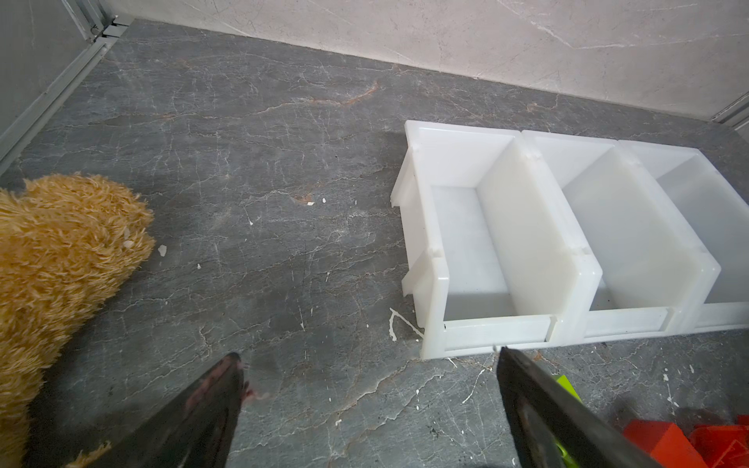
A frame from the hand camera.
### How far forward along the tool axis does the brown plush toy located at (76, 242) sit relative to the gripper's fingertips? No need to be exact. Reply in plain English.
The forward distance from the fingertips along the gripper's pointing direction to the brown plush toy located at (76, 242) is 6 centimetres.

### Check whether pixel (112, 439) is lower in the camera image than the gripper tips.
Yes.

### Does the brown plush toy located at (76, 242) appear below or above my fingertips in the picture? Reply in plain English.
In the picture, the brown plush toy located at (76, 242) is above the fingertips.

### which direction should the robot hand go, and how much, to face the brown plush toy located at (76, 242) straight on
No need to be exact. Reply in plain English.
To face the brown plush toy located at (76, 242) head-on, the hand should translate 16 centimetres left and 2 centimetres up.

